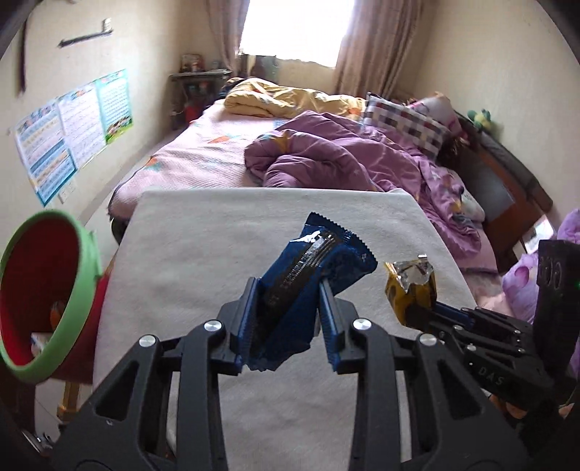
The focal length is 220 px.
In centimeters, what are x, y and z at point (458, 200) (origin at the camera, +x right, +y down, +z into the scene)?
(89.9, -14.1, 92.5)

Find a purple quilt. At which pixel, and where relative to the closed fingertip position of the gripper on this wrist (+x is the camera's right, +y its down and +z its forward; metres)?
(326, 159), offset (0.146, -0.292, 0.686)

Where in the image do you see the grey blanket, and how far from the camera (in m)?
(225, 232), 0.299 m

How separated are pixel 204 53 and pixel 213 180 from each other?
2.384 m

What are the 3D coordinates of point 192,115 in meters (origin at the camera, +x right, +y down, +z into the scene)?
(-1.185, -1.386, 2.326)

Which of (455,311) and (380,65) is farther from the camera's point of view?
(380,65)

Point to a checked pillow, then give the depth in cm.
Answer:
(406, 116), 134.4 cm

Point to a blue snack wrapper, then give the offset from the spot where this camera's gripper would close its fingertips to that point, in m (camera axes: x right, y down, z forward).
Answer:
(308, 275), offset (0.011, -0.010, -0.016)

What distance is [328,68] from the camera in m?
2.191

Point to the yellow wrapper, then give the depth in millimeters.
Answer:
[411,286], 146 millimeters

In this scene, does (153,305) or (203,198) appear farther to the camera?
(203,198)

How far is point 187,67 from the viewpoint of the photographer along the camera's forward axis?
2055 millimetres

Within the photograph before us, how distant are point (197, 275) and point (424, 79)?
3101mm

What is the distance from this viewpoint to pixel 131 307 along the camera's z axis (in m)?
0.199

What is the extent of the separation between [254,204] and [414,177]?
3.225 feet

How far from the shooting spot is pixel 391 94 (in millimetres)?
2207

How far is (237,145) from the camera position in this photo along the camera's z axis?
1.180 meters

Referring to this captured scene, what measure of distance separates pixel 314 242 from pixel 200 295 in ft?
0.549

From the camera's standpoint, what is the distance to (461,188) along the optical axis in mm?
980

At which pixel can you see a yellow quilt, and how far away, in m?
[283, 98], 1.614 m

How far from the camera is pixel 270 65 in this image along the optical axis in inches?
84.00

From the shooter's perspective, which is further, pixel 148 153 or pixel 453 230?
pixel 148 153

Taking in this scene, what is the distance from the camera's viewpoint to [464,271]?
0.841 metres
